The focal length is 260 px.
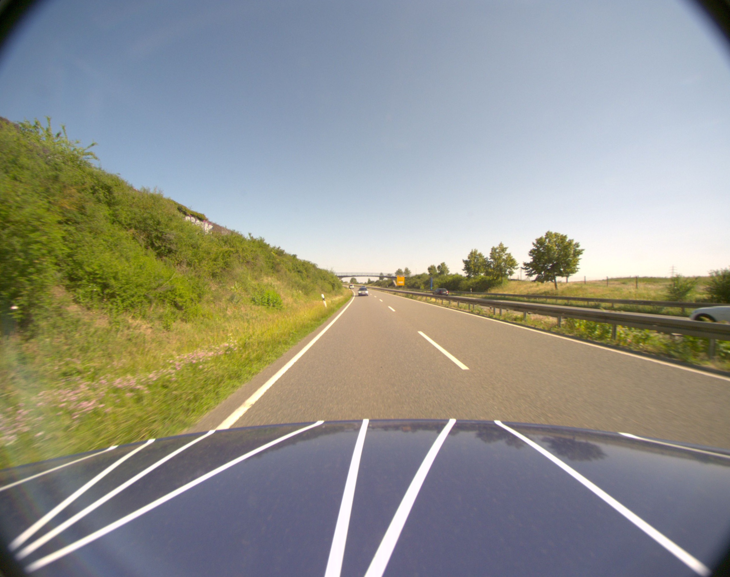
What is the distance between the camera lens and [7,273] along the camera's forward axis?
480 centimetres

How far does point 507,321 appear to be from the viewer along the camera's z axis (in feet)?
38.7

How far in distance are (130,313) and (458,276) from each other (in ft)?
212

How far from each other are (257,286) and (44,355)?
1419 centimetres

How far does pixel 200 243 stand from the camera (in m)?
14.9

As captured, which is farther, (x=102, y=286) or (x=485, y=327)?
(x=485, y=327)

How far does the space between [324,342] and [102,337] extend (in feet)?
18.2

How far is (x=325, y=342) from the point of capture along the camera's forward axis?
806 cm

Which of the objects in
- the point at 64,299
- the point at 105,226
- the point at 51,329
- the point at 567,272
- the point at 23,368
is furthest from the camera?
the point at 567,272

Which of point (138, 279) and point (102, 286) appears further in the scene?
point (138, 279)

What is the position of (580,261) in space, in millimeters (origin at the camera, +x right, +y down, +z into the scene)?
(25348, -3567, 30418)

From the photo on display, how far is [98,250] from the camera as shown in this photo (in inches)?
289

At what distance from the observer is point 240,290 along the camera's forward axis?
1621cm

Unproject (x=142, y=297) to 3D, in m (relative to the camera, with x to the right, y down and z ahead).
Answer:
(-7.09, 0.19, 8.11)

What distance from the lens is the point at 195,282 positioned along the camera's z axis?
1095 centimetres

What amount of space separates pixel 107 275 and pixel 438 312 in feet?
48.9

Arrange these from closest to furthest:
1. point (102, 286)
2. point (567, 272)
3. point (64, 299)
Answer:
point (64, 299), point (102, 286), point (567, 272)

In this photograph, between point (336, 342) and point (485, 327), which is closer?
point (336, 342)

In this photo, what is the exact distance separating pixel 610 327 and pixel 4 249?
45.0 feet

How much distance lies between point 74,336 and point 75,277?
1990 mm

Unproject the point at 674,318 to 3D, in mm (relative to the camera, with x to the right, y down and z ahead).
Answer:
(16557, 1447, 13783)

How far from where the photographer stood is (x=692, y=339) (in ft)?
16.6

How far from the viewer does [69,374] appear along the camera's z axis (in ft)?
16.7
